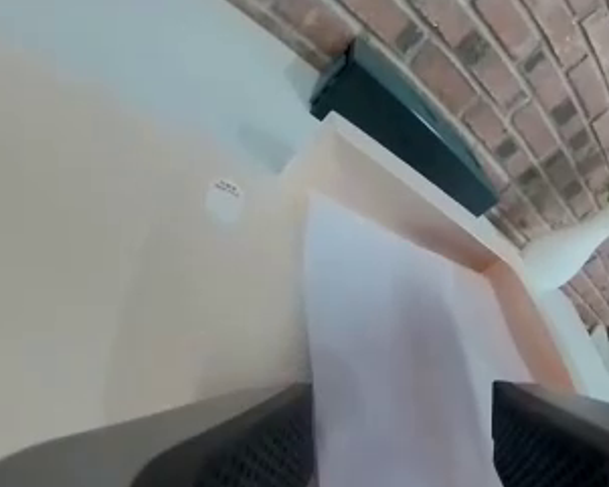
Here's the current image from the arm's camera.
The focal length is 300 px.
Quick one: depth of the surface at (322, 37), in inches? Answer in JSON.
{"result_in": 14.3}
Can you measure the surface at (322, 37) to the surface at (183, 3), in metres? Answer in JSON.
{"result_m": 0.176}
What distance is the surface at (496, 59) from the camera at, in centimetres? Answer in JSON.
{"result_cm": 33.5}
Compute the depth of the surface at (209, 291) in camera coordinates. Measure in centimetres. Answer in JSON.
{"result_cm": 13.1}
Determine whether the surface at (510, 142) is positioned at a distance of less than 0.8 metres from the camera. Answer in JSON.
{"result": true}
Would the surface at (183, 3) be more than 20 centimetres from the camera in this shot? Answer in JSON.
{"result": true}
